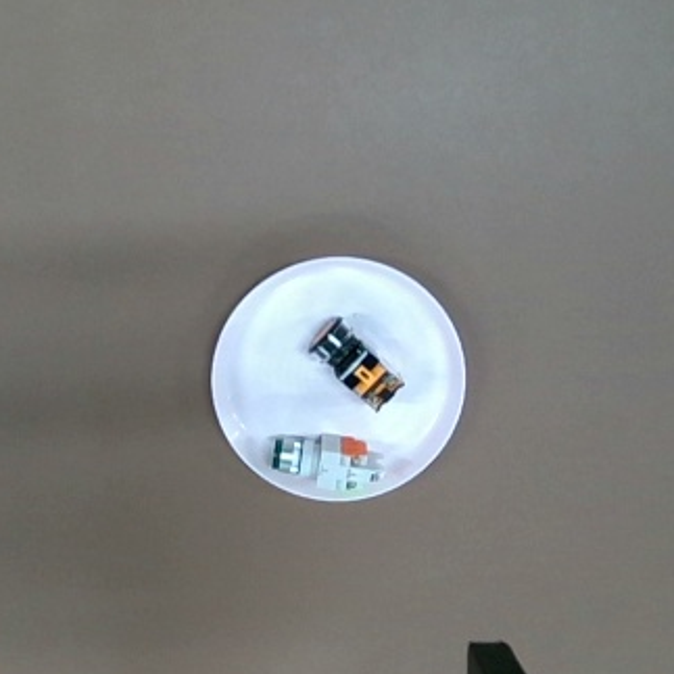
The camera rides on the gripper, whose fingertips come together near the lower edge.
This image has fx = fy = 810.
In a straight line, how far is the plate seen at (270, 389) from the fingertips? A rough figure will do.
44 centimetres
